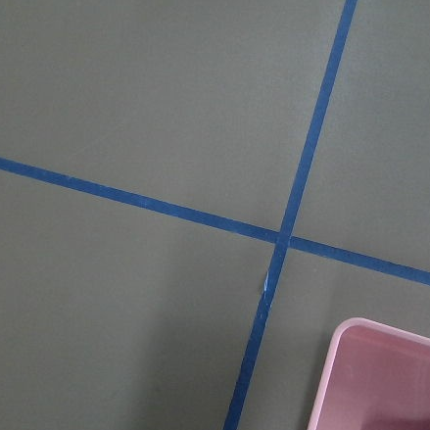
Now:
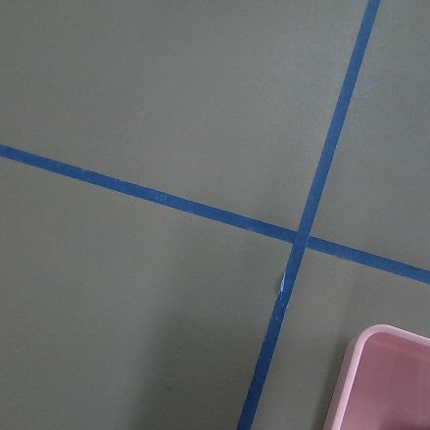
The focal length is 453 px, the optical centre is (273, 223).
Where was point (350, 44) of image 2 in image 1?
[327, 48]
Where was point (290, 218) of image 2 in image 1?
[272, 219]
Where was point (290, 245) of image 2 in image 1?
[273, 245]
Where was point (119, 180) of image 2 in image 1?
[104, 186]
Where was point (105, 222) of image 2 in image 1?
[91, 228]
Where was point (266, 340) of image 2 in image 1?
[251, 339]
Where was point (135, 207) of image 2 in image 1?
[120, 212]
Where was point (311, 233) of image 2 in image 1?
[293, 233]
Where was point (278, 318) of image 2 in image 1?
[262, 317]
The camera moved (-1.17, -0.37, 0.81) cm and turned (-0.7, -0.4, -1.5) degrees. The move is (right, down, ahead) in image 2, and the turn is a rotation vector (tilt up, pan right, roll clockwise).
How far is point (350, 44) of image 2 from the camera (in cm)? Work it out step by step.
Match in image 1: (327, 48)
Lens distortion: small
Corrected for the turn = (327, 48) rotated by (0.7, 0.4, 1.5) degrees = (335, 43)
Disparity in x = 335 - 350 = -15 px
Pixels from centre = 335 - 273 = 62 px
Depth = (focal length * move right - pixels from centre * move ahead) / disparity = (453 * (-1.17) - 62 * 0.81) / (-15) = (-530.01 - 50.22) / (-15) = -580.23 / (-15) = 38.7 cm
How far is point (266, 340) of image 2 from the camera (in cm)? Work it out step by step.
Match in image 1: (251, 339)
Lens distortion: small
Corrected for the turn = (251, 339) rotated by (0.7, 0.4, 1.5) degrees = (251, 333)
Disparity in x = 251 - 266 = -15 px
Pixels from centre = 251 - 273 = -22 px
Depth = (focal length * move right - pixels from centre * move ahead) / disparity = (453 * (-1.17) - (-22) * 0.81) / (-15) = (-530.01 - (-17.82)) / (-15) = -512.19 / (-15) = 34.1 cm
